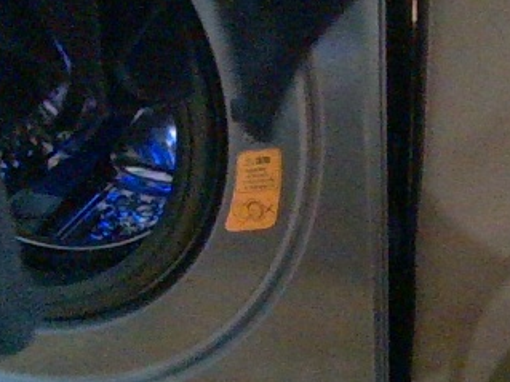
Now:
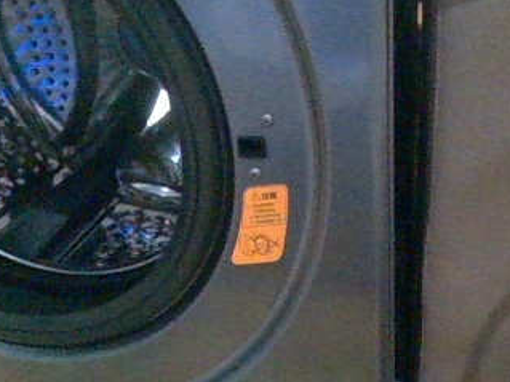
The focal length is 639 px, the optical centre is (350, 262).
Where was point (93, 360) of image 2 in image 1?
[87, 332]
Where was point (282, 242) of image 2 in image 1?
[275, 208]
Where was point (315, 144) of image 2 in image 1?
[309, 107]
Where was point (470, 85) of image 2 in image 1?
[463, 47]
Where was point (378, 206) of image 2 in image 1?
[371, 171]
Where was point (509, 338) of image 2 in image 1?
[503, 306]
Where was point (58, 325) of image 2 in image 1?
[52, 297]
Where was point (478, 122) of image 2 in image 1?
[471, 84]
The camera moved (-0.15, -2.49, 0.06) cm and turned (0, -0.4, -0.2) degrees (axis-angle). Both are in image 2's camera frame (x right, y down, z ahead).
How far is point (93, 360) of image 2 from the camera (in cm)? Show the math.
Same point in image 1: (87, 332)
Lens distortion: small
Corrected for the turn = (87, 332) rotated by (0, 0.4, 0.2) degrees = (92, 331)
Disparity in y = 331 − 360 = -29 px
Pixels from centre = 331 − 262 = 69 px
Depth = (focal length × move down − pixels from centre × move ahead) ÷ disparity = (639 × (-2.49) − 69 × 0.06) ÷ (-29) = (-1591.11 − 4.14) ÷ (-29) = -1595.25 ÷ (-29) = 55.0 cm
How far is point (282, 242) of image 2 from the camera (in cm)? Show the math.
Same point in image 1: (275, 208)
Lens distortion: small
Corrected for the turn = (275, 208) rotated by (0, 0.4, 0.2) degrees = (280, 208)
Disparity in y = 208 − 242 = -34 px
Pixels from centre = 208 − 262 = -54 px
Depth = (focal length × move down − pixels from centre × move ahead) ÷ disparity = (639 × (-2.49) − (-54) × 0.06) ÷ (-34) = (-1591.11 − (-3.24)) ÷ (-34) = -1587.87 ÷ (-34) = 46.7 cm
